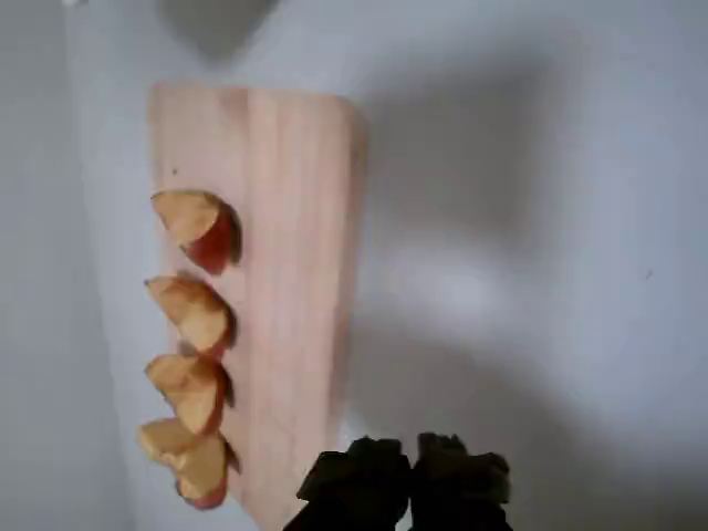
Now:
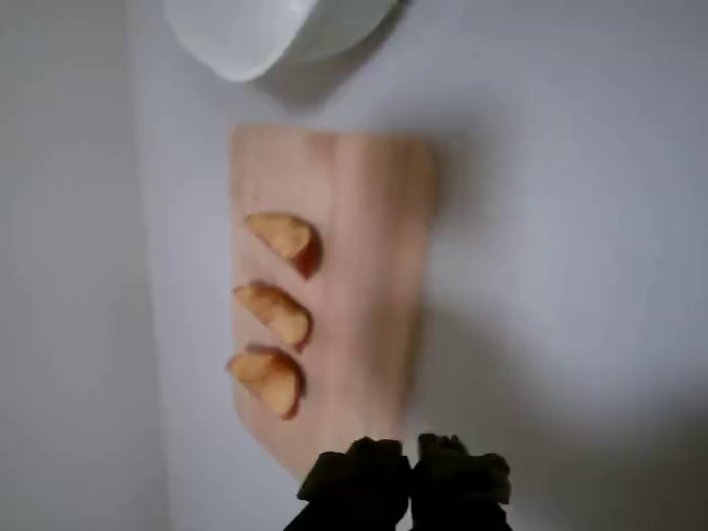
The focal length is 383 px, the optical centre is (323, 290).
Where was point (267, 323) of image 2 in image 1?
[178, 322]
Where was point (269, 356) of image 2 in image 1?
[193, 359]
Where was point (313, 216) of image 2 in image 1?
[230, 193]
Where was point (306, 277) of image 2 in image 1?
[219, 267]
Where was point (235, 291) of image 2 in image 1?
[147, 283]
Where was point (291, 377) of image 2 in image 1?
[212, 385]
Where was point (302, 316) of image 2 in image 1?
[222, 315]
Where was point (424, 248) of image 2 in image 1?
[348, 232]
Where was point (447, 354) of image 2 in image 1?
[377, 364]
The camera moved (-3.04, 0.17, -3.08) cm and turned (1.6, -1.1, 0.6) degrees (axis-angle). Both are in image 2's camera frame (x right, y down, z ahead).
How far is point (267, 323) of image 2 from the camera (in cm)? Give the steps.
In image 1: (178, 322)
Lens distortion: small
With the camera's turn undone = (178, 322) rotated by (-1.6, 1.1, -0.6) degrees = (186, 334)
Shift in x = 186 - 267 = -81 px
Pixels from centre = 186 - 323 = -137 px
Depth = (focal length * move right - pixels from centre * move ahead) / shift = (383 * (-3.04) - (-137) * (-3.08)) / (-81) = (-1164.32 - 421.96) / (-81) = -1586.28 / (-81) = 19.6 cm
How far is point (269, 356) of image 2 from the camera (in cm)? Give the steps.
In image 1: (193, 359)
Lens distortion: small
With the camera's turn undone = (193, 359) rotated by (-1.6, 1.1, -0.6) degrees = (201, 371)
Shift in x = 201 - 269 = -68 px
Pixels from centre = 201 - 323 = -122 px
Depth = (focal length * move right - pixels from centre * move ahead) / shift = (383 * (-3.04) - (-122) * (-3.08)) / (-68) = (-1164.32 - 375.76) / (-68) = -1540.08 / (-68) = 22.6 cm
